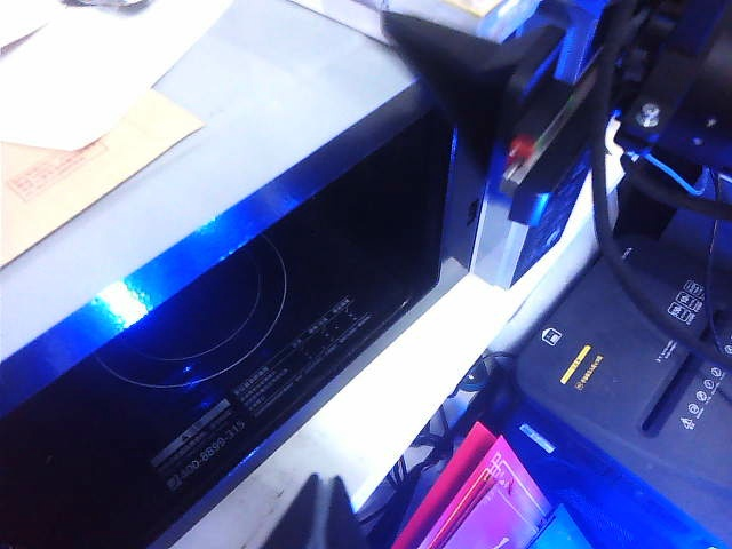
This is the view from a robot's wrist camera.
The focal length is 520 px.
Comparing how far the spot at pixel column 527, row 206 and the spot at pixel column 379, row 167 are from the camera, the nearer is the spot at pixel column 527, row 206.
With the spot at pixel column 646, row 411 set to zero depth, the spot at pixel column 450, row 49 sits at -450 mm.
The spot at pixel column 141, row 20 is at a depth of 246 mm.
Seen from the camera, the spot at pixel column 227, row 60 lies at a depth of 230 mm.
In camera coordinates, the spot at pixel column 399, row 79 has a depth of 222 mm.
